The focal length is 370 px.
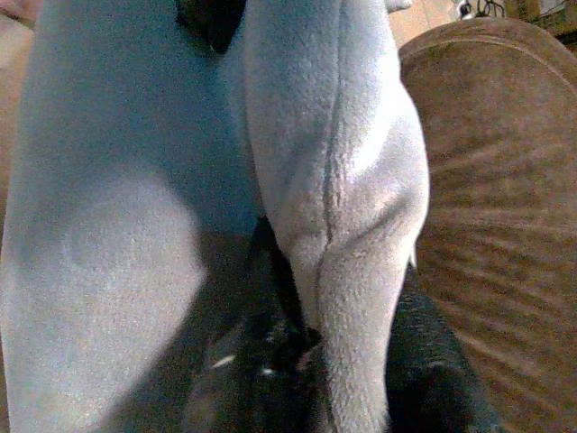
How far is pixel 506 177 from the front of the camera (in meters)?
0.537

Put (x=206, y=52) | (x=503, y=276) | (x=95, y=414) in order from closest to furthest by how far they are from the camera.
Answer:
1. (x=95, y=414)
2. (x=206, y=52)
3. (x=503, y=276)

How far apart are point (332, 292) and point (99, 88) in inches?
3.45

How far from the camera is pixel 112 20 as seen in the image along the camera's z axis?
0.105 meters

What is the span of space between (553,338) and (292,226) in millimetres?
533

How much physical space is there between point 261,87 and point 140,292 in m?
0.058

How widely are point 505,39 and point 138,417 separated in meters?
0.629

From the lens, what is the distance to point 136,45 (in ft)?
0.344

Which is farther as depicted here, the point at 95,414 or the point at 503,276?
the point at 503,276

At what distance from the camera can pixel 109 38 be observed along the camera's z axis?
10.4cm

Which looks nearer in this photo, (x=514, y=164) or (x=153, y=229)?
(x=153, y=229)

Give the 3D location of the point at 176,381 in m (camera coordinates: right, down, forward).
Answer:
(-0.027, 0.040, 0.088)

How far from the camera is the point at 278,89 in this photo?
6.3 centimetres

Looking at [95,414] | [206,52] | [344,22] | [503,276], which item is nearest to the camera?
[344,22]

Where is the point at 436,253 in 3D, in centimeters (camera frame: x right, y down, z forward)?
(22.5, 6.0, 55.3)

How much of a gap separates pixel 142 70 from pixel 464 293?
1.694 ft

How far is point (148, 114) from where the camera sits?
100mm

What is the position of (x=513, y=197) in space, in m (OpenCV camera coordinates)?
(0.329, -0.024, 0.532)

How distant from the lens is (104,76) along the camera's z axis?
102 mm

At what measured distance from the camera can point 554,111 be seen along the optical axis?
506 mm

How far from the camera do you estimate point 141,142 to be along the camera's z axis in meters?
0.098

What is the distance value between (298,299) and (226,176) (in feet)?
0.149
